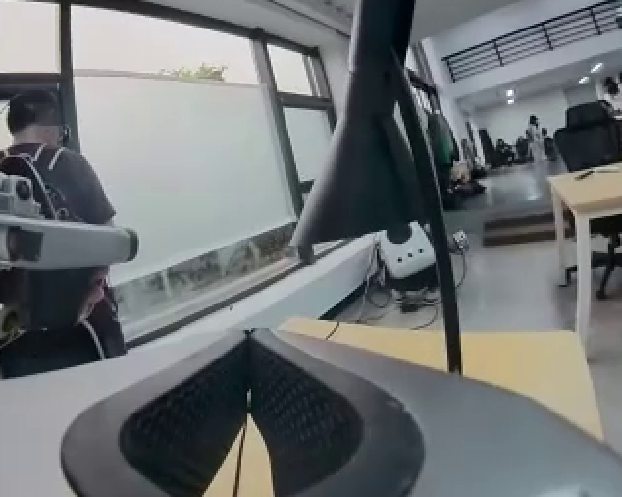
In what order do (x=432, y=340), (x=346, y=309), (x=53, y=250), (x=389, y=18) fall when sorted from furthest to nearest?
(x=346, y=309) → (x=432, y=340) → (x=389, y=18) → (x=53, y=250)

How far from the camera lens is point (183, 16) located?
1.656 metres

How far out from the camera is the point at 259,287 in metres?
2.204

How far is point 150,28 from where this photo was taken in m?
1.496

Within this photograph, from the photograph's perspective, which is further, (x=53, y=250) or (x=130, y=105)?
(x=130, y=105)

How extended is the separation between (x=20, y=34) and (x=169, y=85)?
1.007 meters

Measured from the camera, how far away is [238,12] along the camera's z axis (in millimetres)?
1885

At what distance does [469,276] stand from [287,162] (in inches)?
74.47

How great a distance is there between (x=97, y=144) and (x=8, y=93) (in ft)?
1.846

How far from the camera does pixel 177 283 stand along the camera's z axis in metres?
1.779

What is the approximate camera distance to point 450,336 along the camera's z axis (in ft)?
0.756

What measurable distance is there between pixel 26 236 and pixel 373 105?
0.266 m

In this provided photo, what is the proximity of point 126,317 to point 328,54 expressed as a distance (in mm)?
3172

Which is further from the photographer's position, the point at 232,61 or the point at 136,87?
the point at 232,61

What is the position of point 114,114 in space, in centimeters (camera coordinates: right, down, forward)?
(-114.1, -75.8, 136.8)

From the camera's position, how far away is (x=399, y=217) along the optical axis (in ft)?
0.742

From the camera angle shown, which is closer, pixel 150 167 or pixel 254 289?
pixel 150 167

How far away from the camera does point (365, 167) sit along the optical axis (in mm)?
228

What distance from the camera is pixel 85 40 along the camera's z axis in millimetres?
1170

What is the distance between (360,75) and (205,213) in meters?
1.853

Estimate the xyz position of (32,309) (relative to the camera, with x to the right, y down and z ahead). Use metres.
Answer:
(-0.202, 0.057, 0.165)

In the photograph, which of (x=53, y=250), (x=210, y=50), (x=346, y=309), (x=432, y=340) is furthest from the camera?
(x=346, y=309)

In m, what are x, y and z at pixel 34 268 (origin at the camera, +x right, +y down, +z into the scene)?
(-0.172, 0.021, 0.140)
